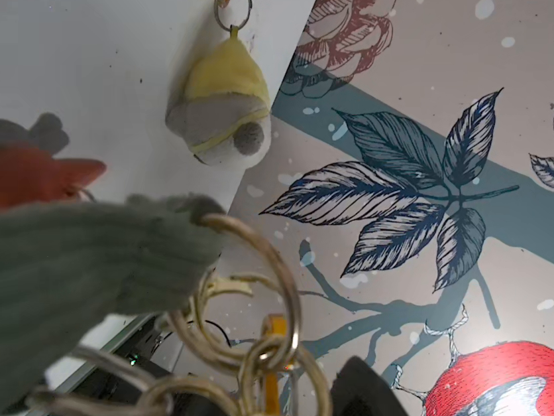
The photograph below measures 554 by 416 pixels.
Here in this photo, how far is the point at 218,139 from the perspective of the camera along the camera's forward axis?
1.013ft

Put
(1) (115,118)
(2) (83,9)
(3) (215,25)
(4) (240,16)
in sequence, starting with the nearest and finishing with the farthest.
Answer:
(2) (83,9)
(1) (115,118)
(3) (215,25)
(4) (240,16)

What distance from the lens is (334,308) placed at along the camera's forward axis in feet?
2.403

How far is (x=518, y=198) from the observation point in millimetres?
638

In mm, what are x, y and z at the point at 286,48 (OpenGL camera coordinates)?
(12, 172, -555)

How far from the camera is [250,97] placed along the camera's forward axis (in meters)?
0.315

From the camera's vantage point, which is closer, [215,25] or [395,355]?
[215,25]

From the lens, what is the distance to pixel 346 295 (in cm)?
72.3

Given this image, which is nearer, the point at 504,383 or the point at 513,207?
the point at 513,207

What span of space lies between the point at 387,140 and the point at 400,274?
194 millimetres

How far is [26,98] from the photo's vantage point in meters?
0.186

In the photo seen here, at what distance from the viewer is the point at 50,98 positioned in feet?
0.656

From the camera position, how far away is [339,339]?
2.428 ft

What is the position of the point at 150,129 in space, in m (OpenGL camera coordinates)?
(-0.083, 0.046, -0.304)

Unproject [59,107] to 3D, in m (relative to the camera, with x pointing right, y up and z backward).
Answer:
(-0.096, 0.041, -0.208)

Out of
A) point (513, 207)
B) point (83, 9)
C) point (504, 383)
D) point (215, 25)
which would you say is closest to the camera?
point (83, 9)

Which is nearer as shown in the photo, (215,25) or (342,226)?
(215,25)

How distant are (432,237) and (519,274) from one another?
0.138 m

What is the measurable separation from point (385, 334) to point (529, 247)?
250 mm

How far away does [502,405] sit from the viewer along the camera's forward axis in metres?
0.695

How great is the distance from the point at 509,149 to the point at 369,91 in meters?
0.210

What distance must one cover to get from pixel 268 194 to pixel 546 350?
0.490 metres

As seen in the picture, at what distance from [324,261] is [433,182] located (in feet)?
0.656
